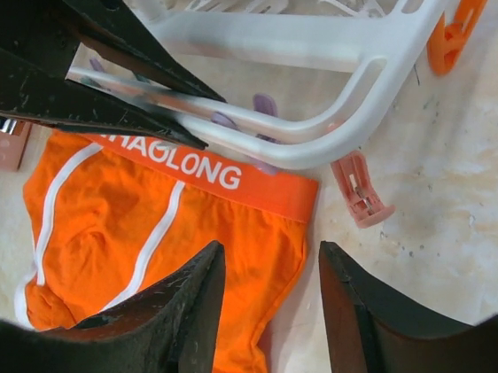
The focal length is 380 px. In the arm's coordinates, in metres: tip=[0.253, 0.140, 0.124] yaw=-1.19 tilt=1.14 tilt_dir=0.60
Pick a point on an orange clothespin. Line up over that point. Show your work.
Orange clothespin: pixel (451, 34)
Spot straight below the gripper: (351, 262)
Gap right in the image ~ 0.072 m
Gap up in the image ~ 0.118 m
Image right, in the arm's axes = (cos(yaw), sin(yaw)) = (cos(-1.19), sin(-1.19)) = (0.372, -0.928)
Image up, in the arm's axes = (-sin(yaw), cos(yaw)) = (0.928, 0.372)
Move = gap right * image right + gap up * image up = 0.072 * (0.372, -0.928) + 0.118 * (0.928, 0.372) = (0.136, -0.023) m
Goal = tip + move = (0.253, 0.140) + (0.136, -0.023) = (0.389, 0.117) m
Length of the move = sqrt(0.136**2 + (-0.023)**2) = 0.138 m
Already lined up (within 0.02 m)? 0.138 >= 0.02, so no
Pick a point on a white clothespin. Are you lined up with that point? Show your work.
White clothespin: pixel (212, 2)
Spot straight below the gripper: (351, 262)
Gap right in the image ~ -0.108 m
Gap up in the image ~ 0.221 m
Image right, in the arm's axes = (cos(yaw), sin(yaw)) = (cos(-1.19), sin(-1.19)) = (0.372, -0.928)
Image up, in the arm's axes = (-sin(yaw), cos(yaw)) = (0.928, 0.372)
Move = gap right * image right + gap up * image up = -0.108 * (0.372, -0.928) + 0.221 * (0.928, 0.372) = (0.165, 0.182) m
Goal = tip + move = (0.253, 0.140) + (0.165, 0.182) = (0.418, 0.322) m
Length of the move = sqrt(0.165**2 + 0.182**2) = 0.246 m
Lined up (within 0.02 m)? 0.246 >= 0.02, so no
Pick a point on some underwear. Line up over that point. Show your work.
Underwear: pixel (128, 215)
Spot straight below the gripper: (351, 262)
Gap right in the image ~ -0.183 m
Gap up in the image ~ 0.041 m
Image right, in the arm's axes = (cos(yaw), sin(yaw)) = (cos(-1.19), sin(-1.19)) = (0.372, -0.928)
Image up, in the arm's axes = (-sin(yaw), cos(yaw)) = (0.928, 0.372)
Move = gap right * image right + gap up * image up = -0.183 * (0.372, -0.928) + 0.041 * (0.928, 0.372) = (-0.030, 0.185) m
Goal = tip + move = (0.253, 0.140) + (-0.030, 0.185) = (0.223, 0.325) m
Length of the move = sqrt((-0.030)**2 + 0.185**2) = 0.187 m
Already lined up (within 0.02 m)? 0.187 >= 0.02, so no
